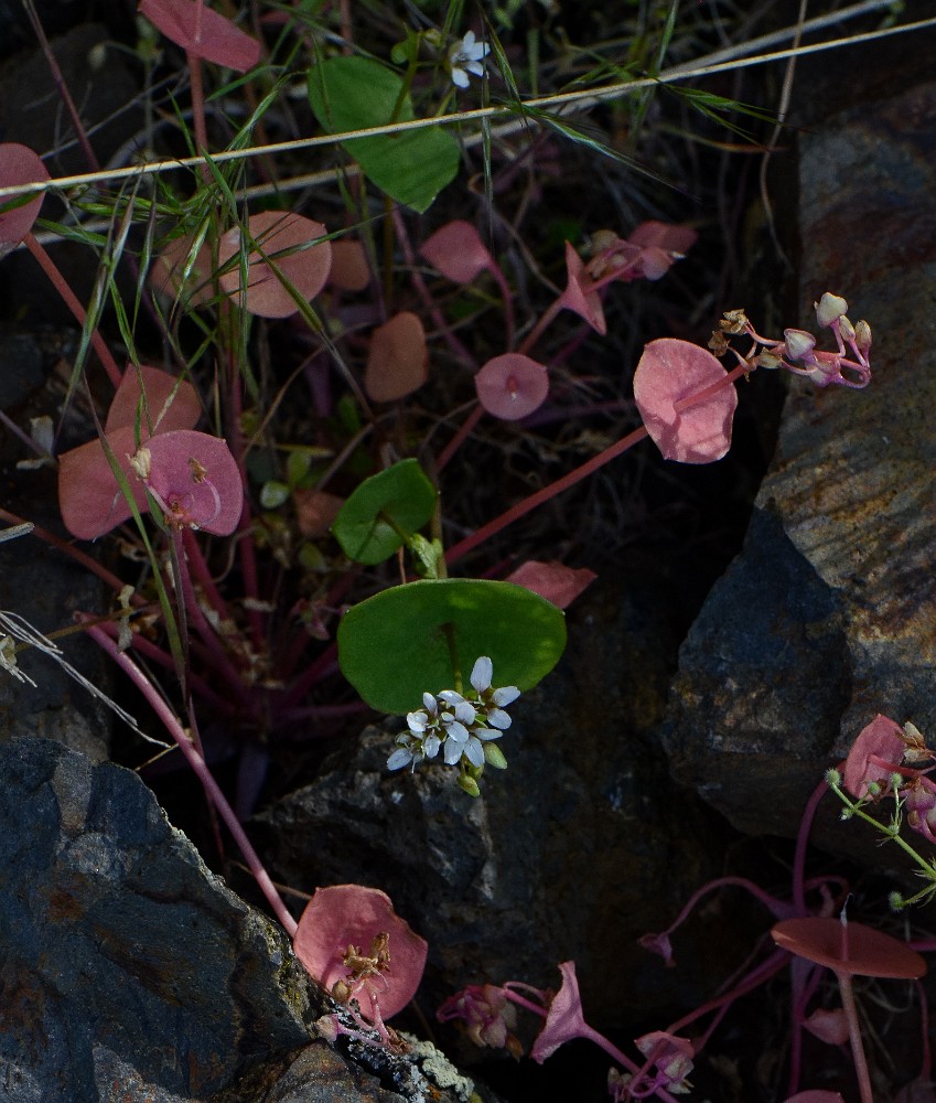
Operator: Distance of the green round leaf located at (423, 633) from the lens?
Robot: ~31.3 centimetres
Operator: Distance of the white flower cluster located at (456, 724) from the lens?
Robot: ~29.2 centimetres
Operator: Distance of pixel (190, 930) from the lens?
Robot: ~28.9 centimetres
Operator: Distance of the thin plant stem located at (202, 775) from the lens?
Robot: ~31.5 centimetres
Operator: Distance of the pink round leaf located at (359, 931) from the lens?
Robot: ~30.5 centimetres
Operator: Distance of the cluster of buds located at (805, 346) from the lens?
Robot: ~29.2 centimetres
